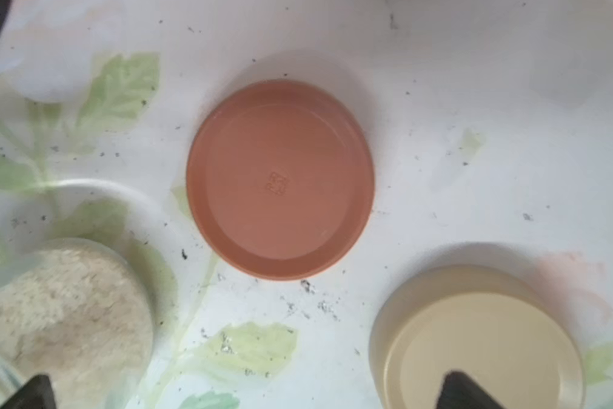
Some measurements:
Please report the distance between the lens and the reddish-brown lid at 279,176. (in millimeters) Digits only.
176
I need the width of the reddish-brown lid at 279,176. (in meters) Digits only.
0.080
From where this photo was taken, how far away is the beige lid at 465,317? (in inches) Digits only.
6.6
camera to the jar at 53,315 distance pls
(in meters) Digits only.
0.160
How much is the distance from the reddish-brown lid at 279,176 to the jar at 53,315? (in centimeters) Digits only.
10.4
